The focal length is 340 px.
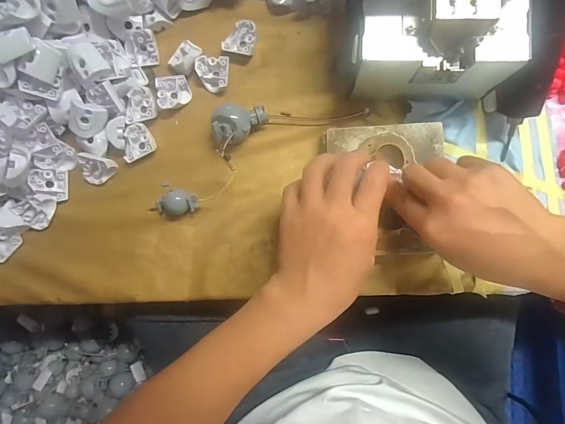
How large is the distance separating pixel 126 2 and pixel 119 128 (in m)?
0.113

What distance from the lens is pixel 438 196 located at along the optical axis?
0.227m

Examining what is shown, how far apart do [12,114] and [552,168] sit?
0.493m

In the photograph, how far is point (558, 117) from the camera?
0.320 m

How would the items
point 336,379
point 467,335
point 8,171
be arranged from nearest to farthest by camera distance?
1. point 8,171
2. point 336,379
3. point 467,335

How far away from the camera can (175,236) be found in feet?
1.091

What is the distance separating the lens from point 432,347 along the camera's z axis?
40.7cm

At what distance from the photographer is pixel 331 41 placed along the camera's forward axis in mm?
333

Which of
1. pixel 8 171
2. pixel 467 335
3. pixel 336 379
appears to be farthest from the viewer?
pixel 467 335

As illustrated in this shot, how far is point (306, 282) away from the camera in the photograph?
9.10 inches

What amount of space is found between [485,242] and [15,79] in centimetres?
39.3

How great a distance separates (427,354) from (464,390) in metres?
0.050

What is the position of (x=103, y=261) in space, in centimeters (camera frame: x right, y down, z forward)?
(-17.8, 4.9, 33.6)

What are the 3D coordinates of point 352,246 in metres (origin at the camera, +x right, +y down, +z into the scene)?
(0.048, 0.023, 0.229)

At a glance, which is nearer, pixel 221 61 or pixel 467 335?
pixel 221 61

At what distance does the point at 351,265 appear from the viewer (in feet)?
0.762

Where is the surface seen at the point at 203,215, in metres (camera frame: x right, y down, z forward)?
(-0.076, 0.004, 0.328)

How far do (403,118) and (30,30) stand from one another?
34.5 cm

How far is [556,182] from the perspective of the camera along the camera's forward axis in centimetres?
31.5

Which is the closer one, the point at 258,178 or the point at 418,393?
the point at 258,178

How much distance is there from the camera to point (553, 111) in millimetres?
319

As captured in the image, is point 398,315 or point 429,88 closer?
point 429,88

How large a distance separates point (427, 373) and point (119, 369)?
456 mm
